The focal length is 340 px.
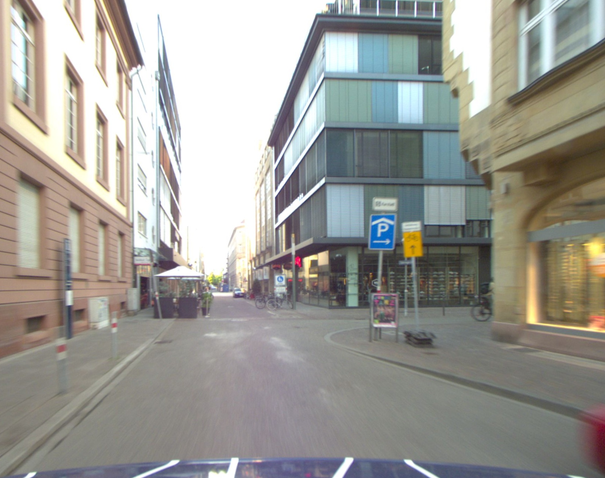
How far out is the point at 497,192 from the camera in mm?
9554

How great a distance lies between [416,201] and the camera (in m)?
22.5

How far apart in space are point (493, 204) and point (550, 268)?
2185 millimetres

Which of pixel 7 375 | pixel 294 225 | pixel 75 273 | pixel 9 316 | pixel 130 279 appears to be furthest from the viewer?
pixel 294 225

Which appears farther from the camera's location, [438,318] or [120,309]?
[438,318]

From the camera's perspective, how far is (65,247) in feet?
27.0

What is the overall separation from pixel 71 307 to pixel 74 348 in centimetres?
181

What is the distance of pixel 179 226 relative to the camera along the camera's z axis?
41.2m

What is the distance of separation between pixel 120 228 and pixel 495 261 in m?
14.2

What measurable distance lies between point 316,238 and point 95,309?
15014mm

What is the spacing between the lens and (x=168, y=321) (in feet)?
45.5

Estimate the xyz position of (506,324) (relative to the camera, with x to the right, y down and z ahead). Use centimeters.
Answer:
(467, 210, 895)

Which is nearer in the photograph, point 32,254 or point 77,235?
point 32,254

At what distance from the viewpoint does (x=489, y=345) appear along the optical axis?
9.19m

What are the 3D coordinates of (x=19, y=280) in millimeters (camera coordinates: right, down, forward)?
(-6226, 853, 6294)

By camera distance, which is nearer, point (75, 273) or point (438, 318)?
point (75, 273)

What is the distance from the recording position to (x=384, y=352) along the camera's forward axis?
8.32 meters

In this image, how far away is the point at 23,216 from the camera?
23.5ft

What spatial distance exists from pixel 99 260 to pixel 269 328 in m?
7.26

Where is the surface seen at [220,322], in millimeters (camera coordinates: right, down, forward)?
(-3664, 3651, 14019)

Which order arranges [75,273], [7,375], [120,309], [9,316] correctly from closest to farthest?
1. [7,375]
2. [9,316]
3. [75,273]
4. [120,309]

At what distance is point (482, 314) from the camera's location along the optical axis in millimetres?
14464

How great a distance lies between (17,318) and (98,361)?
1974 millimetres
